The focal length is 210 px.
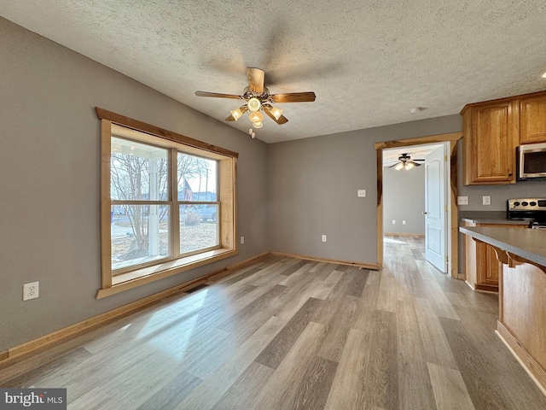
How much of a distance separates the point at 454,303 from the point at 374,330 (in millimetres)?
1198

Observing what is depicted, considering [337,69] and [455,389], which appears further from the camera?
[337,69]

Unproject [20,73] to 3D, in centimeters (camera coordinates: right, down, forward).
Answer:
(-188, -98, 153)

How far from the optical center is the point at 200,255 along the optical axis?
3160 millimetres

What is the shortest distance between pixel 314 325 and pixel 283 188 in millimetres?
2895

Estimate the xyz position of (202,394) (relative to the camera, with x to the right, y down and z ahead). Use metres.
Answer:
(-0.41, 1.11, 1.20)

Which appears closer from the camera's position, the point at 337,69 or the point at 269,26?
the point at 269,26

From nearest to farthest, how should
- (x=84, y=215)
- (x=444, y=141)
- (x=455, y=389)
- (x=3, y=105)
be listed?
(x=455, y=389)
(x=3, y=105)
(x=84, y=215)
(x=444, y=141)

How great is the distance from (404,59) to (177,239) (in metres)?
3.28

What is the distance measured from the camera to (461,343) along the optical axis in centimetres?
161

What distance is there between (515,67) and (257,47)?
2448mm

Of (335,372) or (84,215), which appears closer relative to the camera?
(335,372)

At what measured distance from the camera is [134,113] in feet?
7.20

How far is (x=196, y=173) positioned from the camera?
322cm

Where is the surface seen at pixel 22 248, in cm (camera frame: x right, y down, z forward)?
(-187, 33, 153)

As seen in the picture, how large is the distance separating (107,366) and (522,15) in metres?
3.71

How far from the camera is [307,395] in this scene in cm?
120

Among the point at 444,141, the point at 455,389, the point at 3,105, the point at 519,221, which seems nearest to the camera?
the point at 455,389

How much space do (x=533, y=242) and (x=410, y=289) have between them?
1.87 metres

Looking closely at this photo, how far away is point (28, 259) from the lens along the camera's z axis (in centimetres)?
156

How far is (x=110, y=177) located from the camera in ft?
6.59

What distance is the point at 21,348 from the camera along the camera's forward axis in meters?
1.51

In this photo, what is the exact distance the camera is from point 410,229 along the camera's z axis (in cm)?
680
